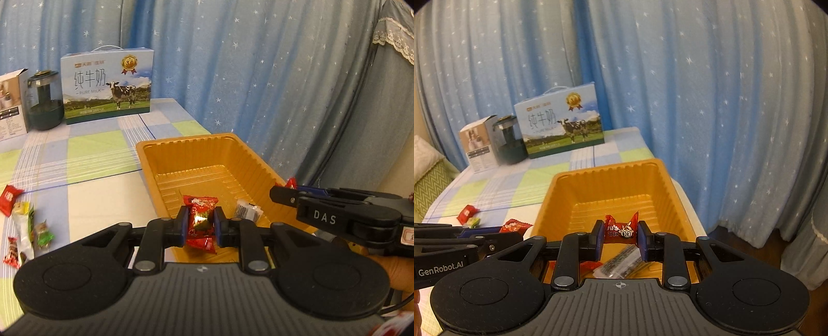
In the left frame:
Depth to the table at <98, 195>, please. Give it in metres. I'd estimate 0.300 metres.
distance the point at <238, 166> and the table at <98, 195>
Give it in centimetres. They're about 27.6 centimetres apart.
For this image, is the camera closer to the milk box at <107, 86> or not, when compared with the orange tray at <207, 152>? no
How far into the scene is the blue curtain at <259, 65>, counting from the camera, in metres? Maybe 0.788 metres.
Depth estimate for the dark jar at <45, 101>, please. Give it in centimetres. The depth is 39.9 centimetres.
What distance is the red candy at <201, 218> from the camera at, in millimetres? Roughly 139 millimetres from the viewpoint.
